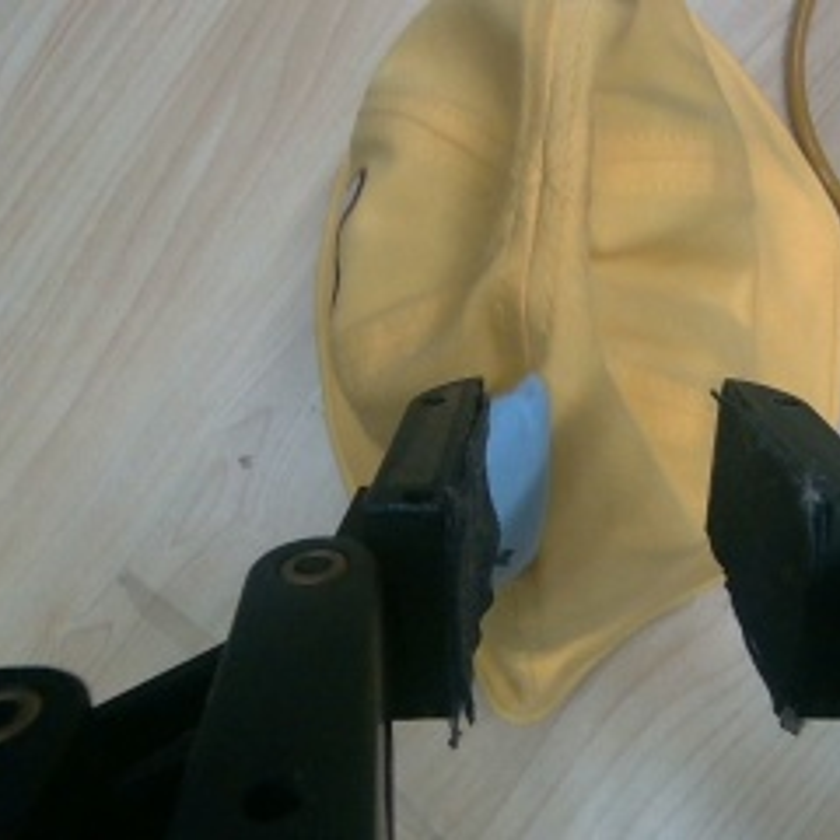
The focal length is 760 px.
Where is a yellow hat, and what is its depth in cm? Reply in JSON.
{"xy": [673, 243], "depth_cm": 18.9}
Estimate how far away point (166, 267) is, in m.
0.28
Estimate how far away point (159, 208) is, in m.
0.28
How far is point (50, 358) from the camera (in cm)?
28.7
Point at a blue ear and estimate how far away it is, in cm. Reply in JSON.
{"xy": [519, 446], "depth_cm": 12.2}
